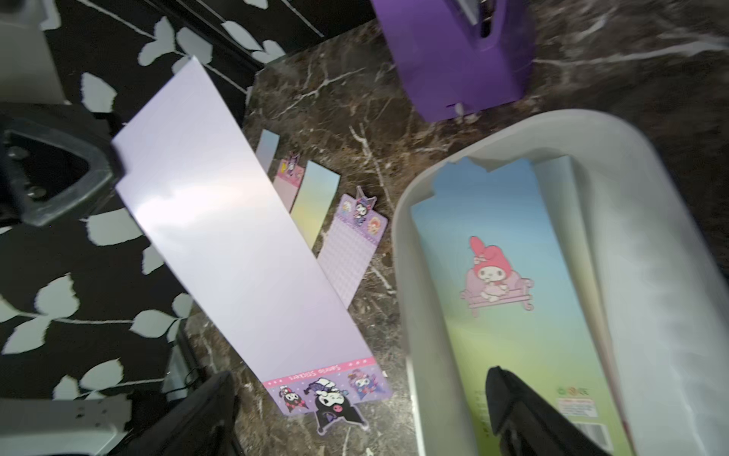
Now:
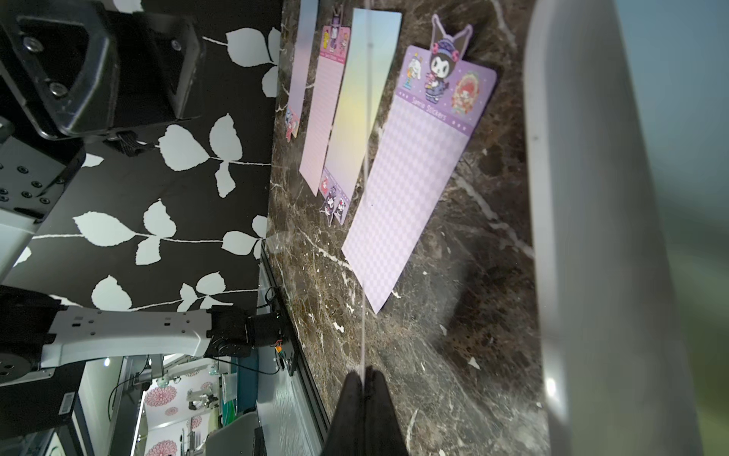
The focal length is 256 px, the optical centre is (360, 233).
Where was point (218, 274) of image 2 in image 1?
[116, 361]
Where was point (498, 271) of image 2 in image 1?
[393, 316]
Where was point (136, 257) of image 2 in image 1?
[7, 343]
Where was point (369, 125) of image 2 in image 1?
[316, 230]
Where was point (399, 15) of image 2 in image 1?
[338, 176]
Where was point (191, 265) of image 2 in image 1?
[83, 352]
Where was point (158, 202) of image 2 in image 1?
[65, 277]
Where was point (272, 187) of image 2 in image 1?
hidden
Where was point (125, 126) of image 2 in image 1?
moved
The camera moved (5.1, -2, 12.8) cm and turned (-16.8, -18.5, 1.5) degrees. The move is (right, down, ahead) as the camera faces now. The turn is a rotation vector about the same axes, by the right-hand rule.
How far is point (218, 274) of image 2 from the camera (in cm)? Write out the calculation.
In image 1: (116, 361)
Lens distortion: small, but non-square pixels can throw off triangulation
Depth by eye ~ 78.0 cm
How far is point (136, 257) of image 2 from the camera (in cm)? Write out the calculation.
In image 1: (7, 343)
Lens distortion: small, but non-square pixels can throw off triangulation
Depth by eye ~ 66.2 cm
